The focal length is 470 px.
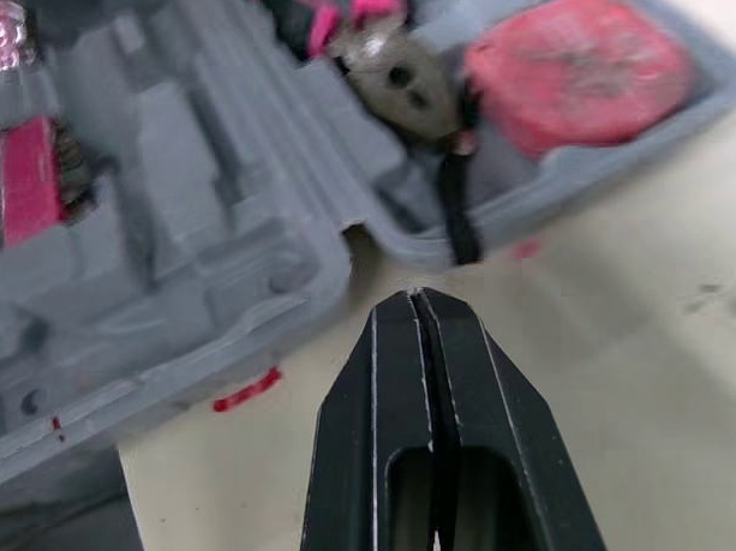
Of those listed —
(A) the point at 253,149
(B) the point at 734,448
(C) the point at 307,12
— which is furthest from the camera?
(C) the point at 307,12

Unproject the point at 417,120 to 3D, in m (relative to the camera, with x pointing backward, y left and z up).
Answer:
(-0.136, -0.014, 0.045)

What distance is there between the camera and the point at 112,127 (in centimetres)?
16.4

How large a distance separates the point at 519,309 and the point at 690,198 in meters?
0.059

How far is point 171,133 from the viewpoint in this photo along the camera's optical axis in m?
0.149

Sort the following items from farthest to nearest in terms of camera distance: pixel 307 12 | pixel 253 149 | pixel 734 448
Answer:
pixel 307 12 > pixel 253 149 > pixel 734 448

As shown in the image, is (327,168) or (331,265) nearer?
(331,265)

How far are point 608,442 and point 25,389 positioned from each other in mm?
145

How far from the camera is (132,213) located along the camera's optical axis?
14.0 cm

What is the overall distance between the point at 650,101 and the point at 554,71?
28 millimetres

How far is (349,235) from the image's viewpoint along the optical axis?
0.416ft

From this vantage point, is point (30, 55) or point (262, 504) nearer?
point (262, 504)

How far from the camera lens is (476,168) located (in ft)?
0.456

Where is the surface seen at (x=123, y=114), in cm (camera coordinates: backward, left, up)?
(-16.7, 8.8, 5.8)

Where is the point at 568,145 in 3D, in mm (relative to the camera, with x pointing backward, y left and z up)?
(-130, -56, 36)

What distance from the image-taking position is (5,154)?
147mm

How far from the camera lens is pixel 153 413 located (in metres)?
0.108

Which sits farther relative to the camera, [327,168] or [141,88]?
[141,88]

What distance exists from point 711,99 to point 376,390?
13.4 centimetres

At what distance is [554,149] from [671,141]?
32 mm

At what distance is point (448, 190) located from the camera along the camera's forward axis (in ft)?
0.415

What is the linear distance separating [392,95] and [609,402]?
0.337ft

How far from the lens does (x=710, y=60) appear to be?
0.137 meters
